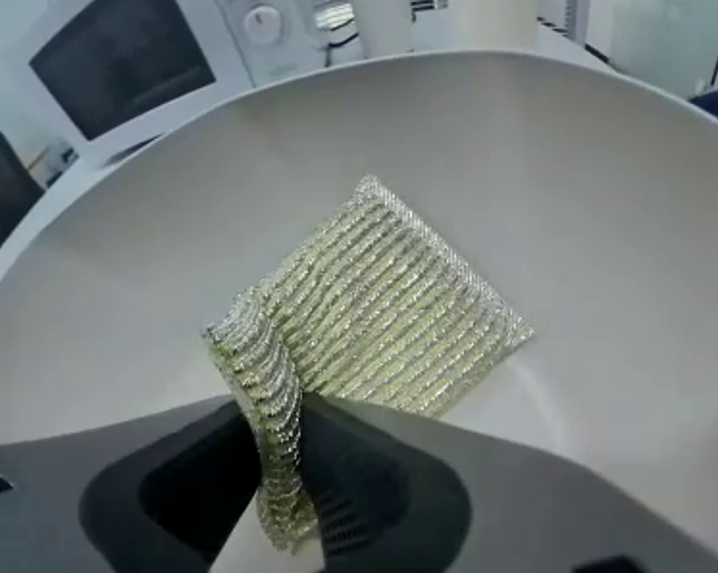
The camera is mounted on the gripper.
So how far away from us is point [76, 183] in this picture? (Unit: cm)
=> 34.4 cm
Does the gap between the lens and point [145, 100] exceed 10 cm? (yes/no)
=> yes
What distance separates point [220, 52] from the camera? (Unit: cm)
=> 23.6 cm
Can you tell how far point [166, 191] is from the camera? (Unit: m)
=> 0.102 m
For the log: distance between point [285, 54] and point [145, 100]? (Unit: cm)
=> 20.6 cm
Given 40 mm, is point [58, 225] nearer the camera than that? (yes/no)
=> no
